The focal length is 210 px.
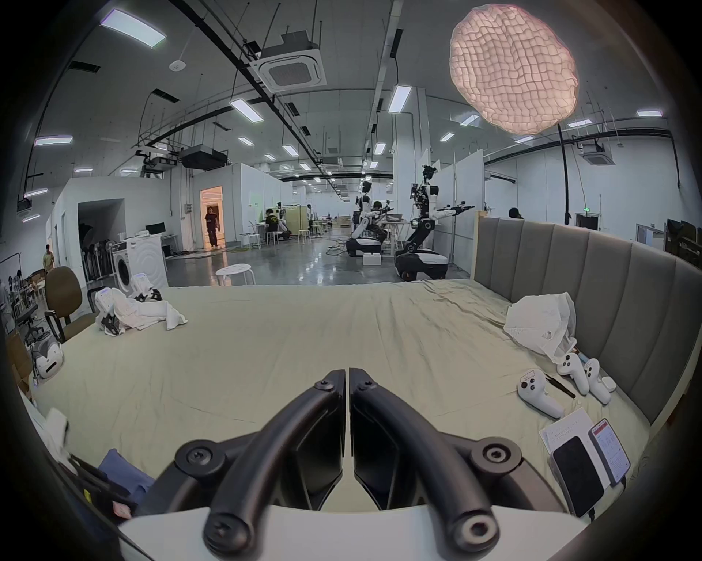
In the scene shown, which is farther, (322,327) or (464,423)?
(322,327)

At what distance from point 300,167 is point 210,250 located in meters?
4.330

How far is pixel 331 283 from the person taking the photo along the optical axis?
2.619m

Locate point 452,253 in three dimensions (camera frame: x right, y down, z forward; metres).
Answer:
(1.717, -0.478, 3.262)

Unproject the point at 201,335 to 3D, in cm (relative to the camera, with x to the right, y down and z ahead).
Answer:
(-47.3, 17.1, 53.2)

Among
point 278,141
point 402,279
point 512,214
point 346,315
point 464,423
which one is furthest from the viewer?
point 278,141

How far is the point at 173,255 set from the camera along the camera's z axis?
17.818 ft

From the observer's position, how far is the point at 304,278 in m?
2.920

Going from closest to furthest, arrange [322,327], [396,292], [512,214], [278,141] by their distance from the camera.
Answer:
1. [322,327]
2. [396,292]
3. [512,214]
4. [278,141]

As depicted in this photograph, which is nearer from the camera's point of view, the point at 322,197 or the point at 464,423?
the point at 464,423

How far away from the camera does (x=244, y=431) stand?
26.0cm

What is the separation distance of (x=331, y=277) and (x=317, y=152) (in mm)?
6279

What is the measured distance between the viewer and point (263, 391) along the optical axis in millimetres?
357

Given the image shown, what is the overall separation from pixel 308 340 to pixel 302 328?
0.071 metres

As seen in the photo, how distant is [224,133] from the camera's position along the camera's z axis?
503.1 centimetres

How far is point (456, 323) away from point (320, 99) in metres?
7.086

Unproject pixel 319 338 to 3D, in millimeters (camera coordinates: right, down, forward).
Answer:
(-89, 158, 558)

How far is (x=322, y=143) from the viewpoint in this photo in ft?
21.959

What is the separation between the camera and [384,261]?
3.684 m

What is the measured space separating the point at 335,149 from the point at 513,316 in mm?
8143

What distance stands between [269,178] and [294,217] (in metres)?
2.048

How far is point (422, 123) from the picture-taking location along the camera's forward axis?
4.684m

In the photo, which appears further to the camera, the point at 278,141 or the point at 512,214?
the point at 278,141
